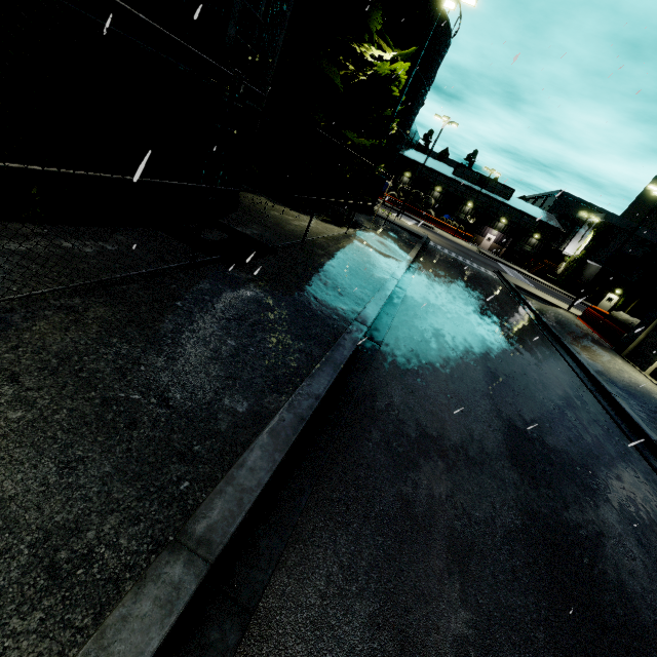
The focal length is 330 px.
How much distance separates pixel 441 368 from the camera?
23.7 ft

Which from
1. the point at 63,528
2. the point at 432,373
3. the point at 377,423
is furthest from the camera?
the point at 432,373

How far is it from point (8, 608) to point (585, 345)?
22589 millimetres

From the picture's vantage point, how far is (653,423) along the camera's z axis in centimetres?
1095

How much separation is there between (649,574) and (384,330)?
5.40 metres

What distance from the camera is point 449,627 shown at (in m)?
2.76

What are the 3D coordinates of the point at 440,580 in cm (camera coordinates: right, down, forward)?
(105, 236, 308)

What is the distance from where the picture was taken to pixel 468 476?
4.50 m

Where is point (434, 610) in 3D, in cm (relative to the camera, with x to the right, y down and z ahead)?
(91, 243, 283)

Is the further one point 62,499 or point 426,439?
point 426,439

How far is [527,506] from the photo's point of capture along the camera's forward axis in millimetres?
4477

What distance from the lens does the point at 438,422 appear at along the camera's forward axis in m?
5.34

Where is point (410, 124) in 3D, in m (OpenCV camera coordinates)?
(5.98, -14.94, 24.08)

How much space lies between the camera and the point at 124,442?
305 centimetres

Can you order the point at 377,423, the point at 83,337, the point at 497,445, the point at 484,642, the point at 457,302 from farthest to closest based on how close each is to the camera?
the point at 457,302, the point at 497,445, the point at 377,423, the point at 83,337, the point at 484,642

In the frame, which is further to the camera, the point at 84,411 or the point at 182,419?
the point at 182,419

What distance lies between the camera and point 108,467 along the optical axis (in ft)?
9.29

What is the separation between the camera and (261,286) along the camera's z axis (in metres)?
6.75

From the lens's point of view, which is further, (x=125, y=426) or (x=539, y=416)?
(x=539, y=416)

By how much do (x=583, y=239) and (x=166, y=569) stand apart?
6137 centimetres

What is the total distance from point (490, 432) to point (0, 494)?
6.20m

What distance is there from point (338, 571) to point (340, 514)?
502 mm

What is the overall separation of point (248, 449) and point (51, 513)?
1466mm
